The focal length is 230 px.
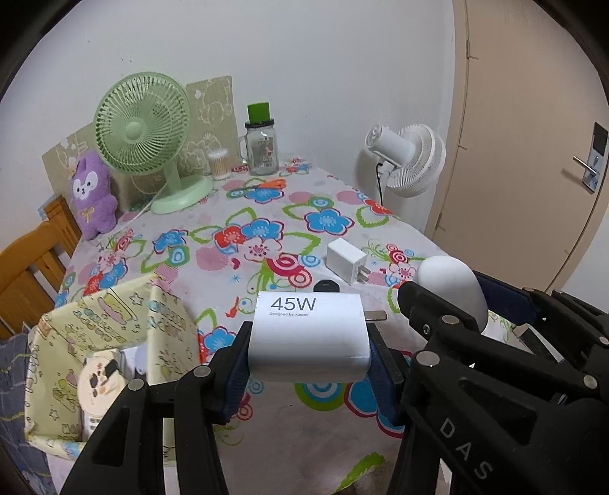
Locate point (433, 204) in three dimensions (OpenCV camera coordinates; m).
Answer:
(0.748, -0.364, 1.208)

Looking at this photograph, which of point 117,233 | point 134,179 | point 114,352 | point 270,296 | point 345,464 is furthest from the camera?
point 134,179

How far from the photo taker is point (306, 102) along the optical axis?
597mm

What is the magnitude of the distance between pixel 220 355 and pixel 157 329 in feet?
0.304

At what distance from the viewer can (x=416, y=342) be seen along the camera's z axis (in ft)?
0.736

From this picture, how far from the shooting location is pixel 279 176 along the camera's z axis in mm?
544

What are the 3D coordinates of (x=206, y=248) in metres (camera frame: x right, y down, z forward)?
(-0.158, -0.029, 0.347)

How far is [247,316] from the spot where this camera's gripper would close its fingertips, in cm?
14.7

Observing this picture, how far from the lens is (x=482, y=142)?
2.462 feet

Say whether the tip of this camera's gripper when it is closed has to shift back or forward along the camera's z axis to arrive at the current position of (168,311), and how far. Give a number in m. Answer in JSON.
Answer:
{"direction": "forward", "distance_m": 0.039}

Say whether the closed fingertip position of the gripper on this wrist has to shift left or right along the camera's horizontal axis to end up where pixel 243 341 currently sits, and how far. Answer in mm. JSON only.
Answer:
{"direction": "left", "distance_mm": 28}

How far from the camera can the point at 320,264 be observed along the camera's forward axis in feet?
1.038

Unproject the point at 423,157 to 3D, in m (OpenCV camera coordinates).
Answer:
(0.373, -0.350, 0.626)

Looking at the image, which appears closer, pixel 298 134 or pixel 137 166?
pixel 137 166

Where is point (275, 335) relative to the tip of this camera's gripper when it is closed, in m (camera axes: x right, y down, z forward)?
(-0.014, -0.004, -0.029)

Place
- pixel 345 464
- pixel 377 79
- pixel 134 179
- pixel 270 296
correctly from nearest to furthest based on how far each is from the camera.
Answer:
pixel 270 296 → pixel 345 464 → pixel 134 179 → pixel 377 79

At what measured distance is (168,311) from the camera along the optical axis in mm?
170

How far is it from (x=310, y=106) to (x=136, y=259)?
2.105ft

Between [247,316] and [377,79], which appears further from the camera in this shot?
[377,79]

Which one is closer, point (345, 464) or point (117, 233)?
point (345, 464)

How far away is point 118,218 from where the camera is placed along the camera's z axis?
466mm

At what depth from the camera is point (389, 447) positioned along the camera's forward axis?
0.150 metres

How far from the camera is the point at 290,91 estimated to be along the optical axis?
552mm

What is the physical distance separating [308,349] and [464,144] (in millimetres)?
1261

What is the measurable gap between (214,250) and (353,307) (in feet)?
0.937

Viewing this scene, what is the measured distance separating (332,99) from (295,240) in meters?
0.583

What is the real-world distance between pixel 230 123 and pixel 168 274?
0.470 m
